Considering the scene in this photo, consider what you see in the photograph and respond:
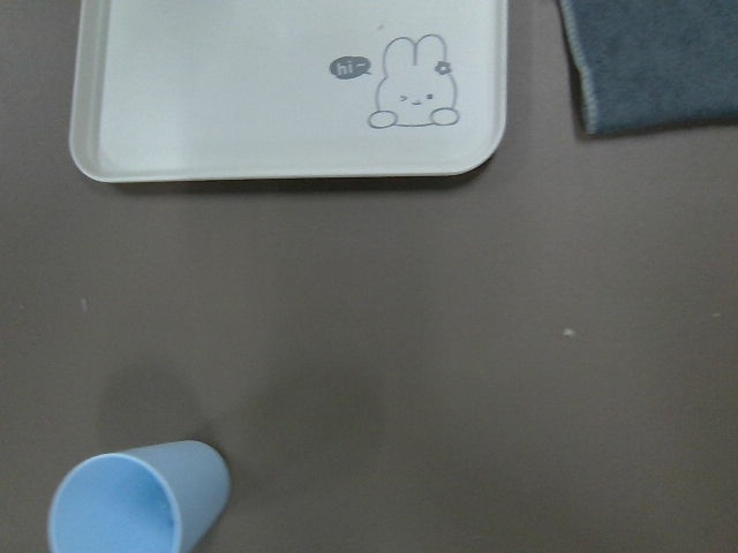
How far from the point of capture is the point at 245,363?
0.360 m

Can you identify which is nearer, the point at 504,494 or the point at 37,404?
the point at 504,494

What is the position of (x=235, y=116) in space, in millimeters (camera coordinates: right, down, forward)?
(-95, -111, 376)

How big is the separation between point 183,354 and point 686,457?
323 mm

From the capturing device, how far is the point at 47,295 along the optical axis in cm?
39.1

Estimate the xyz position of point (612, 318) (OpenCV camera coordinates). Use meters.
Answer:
(0.147, 0.027, 0.323)

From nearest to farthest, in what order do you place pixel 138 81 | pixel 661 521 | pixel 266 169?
1. pixel 661 521
2. pixel 266 169
3. pixel 138 81

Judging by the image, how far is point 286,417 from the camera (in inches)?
13.87

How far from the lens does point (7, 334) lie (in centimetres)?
39.4

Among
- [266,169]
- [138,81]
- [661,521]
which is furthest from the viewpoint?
[138,81]

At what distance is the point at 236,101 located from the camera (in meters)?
0.377

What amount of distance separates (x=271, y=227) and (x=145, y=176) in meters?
0.099

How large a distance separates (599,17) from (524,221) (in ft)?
0.444

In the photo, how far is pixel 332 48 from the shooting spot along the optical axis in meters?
0.368

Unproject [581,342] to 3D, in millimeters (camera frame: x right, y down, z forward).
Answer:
(129, 41, 325)

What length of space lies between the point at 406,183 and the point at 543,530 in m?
0.231

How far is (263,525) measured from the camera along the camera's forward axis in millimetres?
348

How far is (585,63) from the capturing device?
1.080 feet

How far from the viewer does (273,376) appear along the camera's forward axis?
35.6 cm

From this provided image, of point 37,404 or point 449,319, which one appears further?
point 37,404

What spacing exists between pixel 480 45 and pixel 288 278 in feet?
0.653

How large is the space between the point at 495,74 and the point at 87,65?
0.979ft
